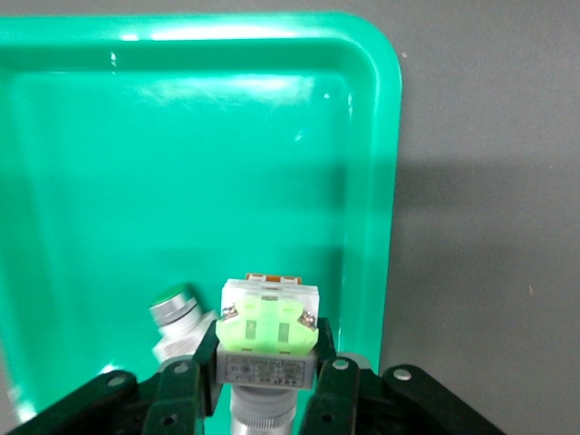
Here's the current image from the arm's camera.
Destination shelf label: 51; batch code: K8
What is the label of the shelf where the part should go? The part should go to the shelf labelled 51.
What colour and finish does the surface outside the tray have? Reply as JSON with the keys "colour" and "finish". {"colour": "grey", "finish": "matte"}
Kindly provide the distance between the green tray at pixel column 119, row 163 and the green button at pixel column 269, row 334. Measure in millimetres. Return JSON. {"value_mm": 170}
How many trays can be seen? There is one tray.
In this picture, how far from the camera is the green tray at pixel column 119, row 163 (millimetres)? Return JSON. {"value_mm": 233}
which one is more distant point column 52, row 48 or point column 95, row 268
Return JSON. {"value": "point column 95, row 268"}
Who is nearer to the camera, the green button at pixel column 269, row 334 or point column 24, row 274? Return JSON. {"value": "green button at pixel column 269, row 334"}
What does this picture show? A black gripper holds a white and pale green switch-like part over a shiny green tray, with another part that has a green cap beside it.
